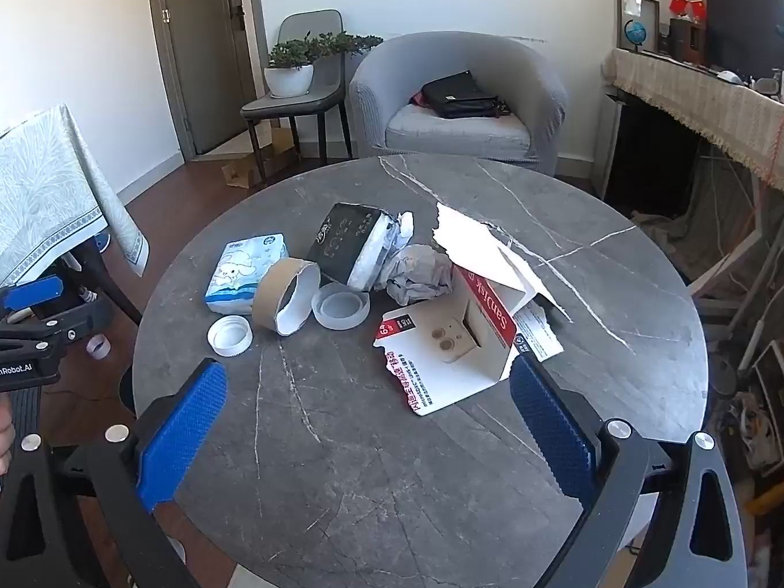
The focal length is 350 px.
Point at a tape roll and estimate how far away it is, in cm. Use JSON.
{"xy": [299, 273], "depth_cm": 22.3}
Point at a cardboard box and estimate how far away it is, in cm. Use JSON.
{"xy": [241, 172], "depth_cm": 181.7}
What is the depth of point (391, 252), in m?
0.231
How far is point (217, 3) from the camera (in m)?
2.015
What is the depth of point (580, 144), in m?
1.451
